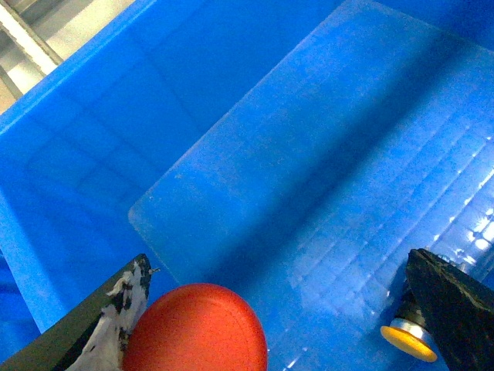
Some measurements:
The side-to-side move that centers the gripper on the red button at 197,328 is 2.3 centimeters left.
